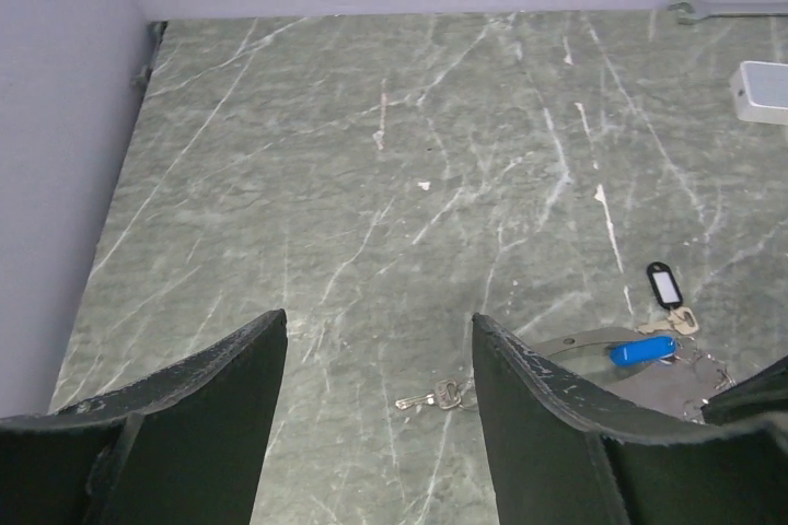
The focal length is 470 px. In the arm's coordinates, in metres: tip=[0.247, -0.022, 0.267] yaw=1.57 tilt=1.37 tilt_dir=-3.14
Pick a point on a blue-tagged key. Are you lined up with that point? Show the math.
Blue-tagged key: at (651, 349)
Where the gripper would land if lowered vertically: (389, 438)
Gap right in the picture: about 0.217 m
Gap up in the picture: about 0.070 m
Picture right, in the arm's axes = (cos(yaw), sin(yaw)) = (cos(1.57), sin(1.57)) = (0.001, 1.000)
Picture up, in the arm's axes = (-sin(yaw), cos(yaw)) = (-1.000, 0.001)
Move = gap right * picture right + gap up * picture up = 0.217 * (0.001, 1.000) + 0.070 * (-1.000, 0.001) = (-0.070, 0.217) m
Target = tip + move = (0.247, -0.022) + (-0.070, 0.217) = (0.177, 0.195) m
Length of the move = sqrt((-0.070)^2 + 0.217^2) = 0.228 m
Lined up (within 0.02 m)? 0.228 >= 0.02, so no
